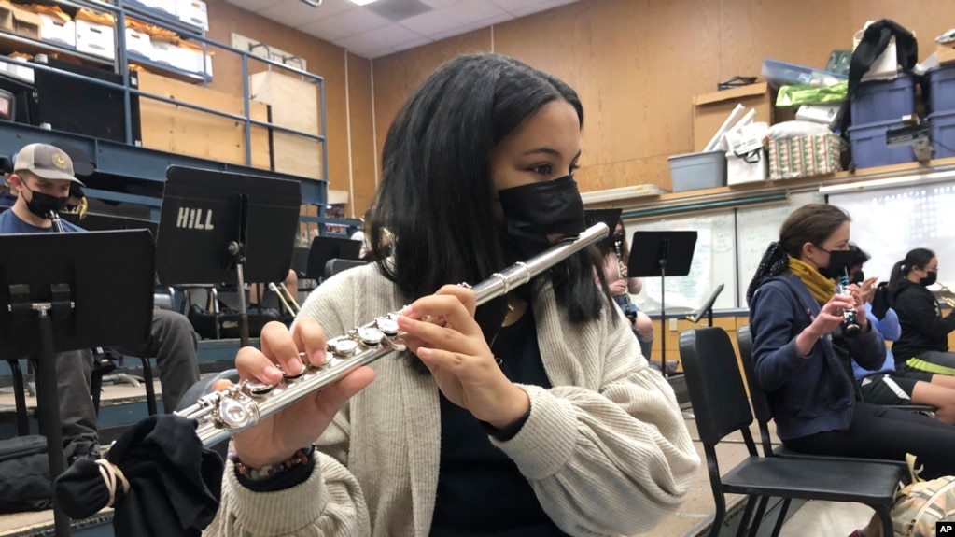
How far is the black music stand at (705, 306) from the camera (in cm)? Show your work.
Edges: (725, 285), (692, 321)
Actual size ~ 31.1 cm
Size in pixels = sqrt((725 - 692)**2 + (321 - 285)**2) = 49 px
Focal length ~ 660 px
Distance from the camera = focal length * actual size / size in pixels = 660 * 31.1 / 49 = 418.9 cm
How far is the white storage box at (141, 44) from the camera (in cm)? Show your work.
Edges: (126, 28), (151, 56)
Actual size ~ 30.0 cm
Size in pixels = sqrt((151 - 126)**2 + (56 - 28)**2) = 38 px
Distance from the camera = focal length * actual size / size in pixels = 660 * 30.0 / 38 = 521.1 cm
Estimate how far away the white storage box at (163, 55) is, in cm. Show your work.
Edges: (151, 40), (180, 66)
Actual size ~ 32.8 cm
Size in pixels = sqrt((180 - 151)**2 + (66 - 40)**2) = 39 px
Distance from the camera = focal length * actual size / size in pixels = 660 * 32.8 / 39 = 555.1 cm
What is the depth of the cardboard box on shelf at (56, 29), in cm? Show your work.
Edges: (38, 15), (74, 46)
Actual size ~ 35.0 cm
Size in pixels = sqrt((74 - 38)**2 + (46 - 15)**2) = 48 px
Distance from the camera = focal length * actual size / size in pixels = 660 * 35.0 / 48 = 481.2 cm
